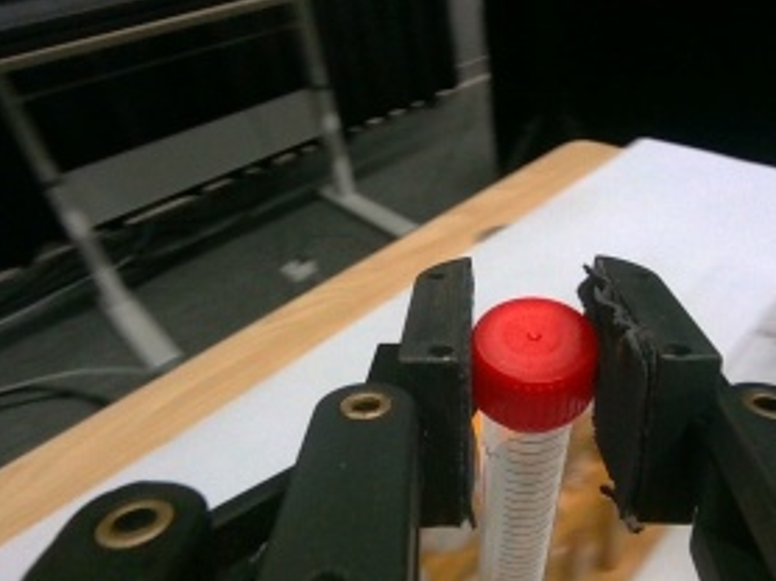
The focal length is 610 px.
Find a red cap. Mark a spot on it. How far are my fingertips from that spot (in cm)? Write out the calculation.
Where the fingertips would meet: at (526, 331), depth ≈ 11.4 cm
Red cap: at (534, 353), depth ≈ 9.3 cm
Ahead = object depth - fingertip depth = 9.3 - 11.4 = -2.1 cm
Right of the fingertips ≈ 0.0 cm
Down from the fingertips ≈ 0.2 cm
Total distance = √(ahead² + right² + down²) = √((-2.1)² + 0.0² + 0.2²) = 2.1 cm
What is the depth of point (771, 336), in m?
0.337
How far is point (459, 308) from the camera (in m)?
0.090
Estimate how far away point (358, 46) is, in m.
2.330
